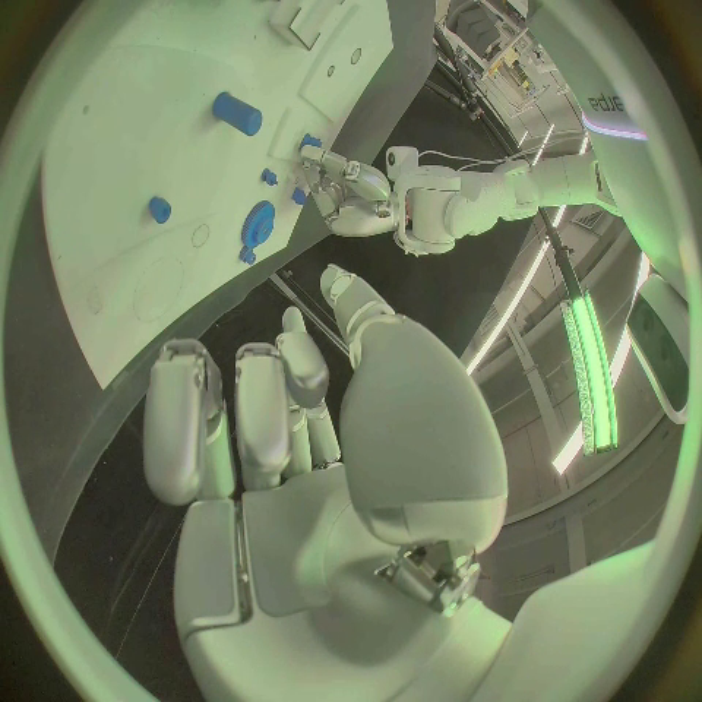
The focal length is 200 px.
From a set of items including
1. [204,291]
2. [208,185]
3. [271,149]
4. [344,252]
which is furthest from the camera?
[344,252]

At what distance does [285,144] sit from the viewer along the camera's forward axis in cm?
18.3

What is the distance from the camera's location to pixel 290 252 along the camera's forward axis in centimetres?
47.7

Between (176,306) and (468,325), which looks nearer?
(176,306)

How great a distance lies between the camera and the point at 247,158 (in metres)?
0.155

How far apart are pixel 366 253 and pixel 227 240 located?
3.204ft

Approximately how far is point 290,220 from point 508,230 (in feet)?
4.749

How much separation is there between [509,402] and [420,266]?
2183 millimetres

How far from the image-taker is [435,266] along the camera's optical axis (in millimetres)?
1089

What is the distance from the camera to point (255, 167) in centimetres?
17.6

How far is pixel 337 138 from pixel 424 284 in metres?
0.987

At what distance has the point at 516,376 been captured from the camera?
200.4cm

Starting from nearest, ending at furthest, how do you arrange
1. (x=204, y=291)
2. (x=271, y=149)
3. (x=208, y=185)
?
(x=208, y=185) < (x=271, y=149) < (x=204, y=291)

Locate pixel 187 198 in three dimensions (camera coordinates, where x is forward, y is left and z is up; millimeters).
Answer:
(112, 127, 99)

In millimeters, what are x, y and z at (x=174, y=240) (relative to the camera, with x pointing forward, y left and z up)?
(133, 158, 82)

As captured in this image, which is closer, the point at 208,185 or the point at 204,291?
the point at 208,185

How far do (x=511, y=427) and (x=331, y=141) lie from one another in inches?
121.57

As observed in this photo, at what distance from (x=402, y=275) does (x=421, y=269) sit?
0.123 metres

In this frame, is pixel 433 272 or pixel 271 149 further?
pixel 433 272

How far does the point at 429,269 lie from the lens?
1098 millimetres

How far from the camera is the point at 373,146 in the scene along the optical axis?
0.481 metres

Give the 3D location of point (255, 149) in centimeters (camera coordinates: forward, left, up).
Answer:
(15.6, 9.4, 17.1)

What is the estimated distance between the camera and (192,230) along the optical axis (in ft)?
0.486
